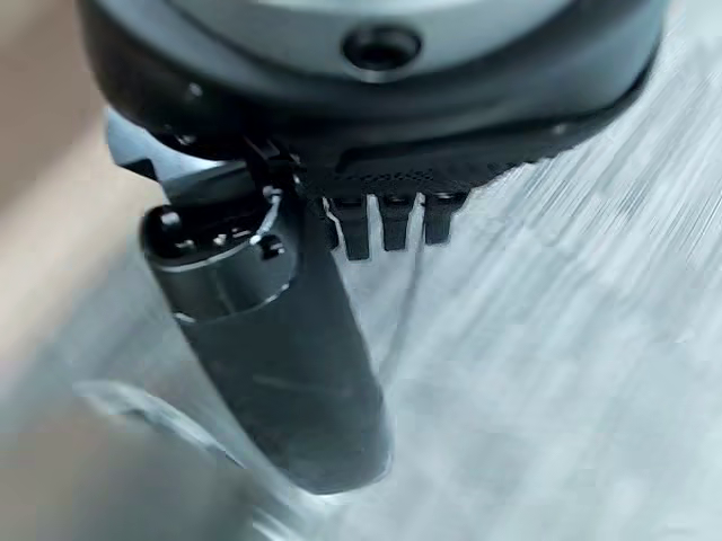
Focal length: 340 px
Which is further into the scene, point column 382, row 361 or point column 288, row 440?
point column 382, row 361
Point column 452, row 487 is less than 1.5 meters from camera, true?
yes
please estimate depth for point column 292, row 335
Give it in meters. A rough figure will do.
approximately 0.07 meters
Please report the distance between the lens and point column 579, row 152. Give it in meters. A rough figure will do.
approximately 0.70 meters
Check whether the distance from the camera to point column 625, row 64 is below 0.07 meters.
yes
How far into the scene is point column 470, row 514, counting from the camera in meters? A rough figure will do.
approximately 0.60 meters
